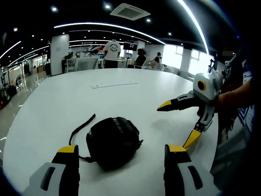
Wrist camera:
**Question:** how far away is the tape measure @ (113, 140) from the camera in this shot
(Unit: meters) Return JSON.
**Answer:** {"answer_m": 0.103}

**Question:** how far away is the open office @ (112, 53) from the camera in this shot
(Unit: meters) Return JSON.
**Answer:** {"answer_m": 2.540}

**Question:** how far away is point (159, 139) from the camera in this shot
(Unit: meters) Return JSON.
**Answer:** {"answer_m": 0.195}

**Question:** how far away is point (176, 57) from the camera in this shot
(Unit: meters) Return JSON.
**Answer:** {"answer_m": 4.477}

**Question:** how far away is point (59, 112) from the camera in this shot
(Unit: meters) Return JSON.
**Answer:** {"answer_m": 0.232}

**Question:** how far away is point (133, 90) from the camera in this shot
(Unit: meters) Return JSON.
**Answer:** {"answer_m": 0.448}

